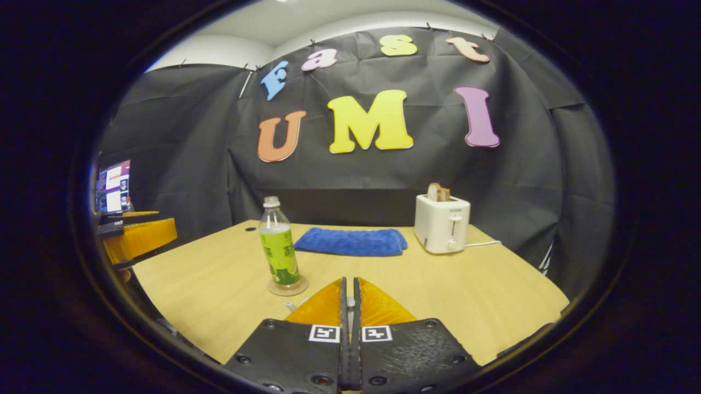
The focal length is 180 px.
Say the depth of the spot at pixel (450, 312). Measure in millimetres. 206
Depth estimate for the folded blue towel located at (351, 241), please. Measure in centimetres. 55.4
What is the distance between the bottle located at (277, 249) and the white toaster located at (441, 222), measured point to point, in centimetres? 39.9
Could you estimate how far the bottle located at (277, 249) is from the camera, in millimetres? 279
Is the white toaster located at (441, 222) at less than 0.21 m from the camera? No
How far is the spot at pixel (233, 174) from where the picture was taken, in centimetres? 93.7
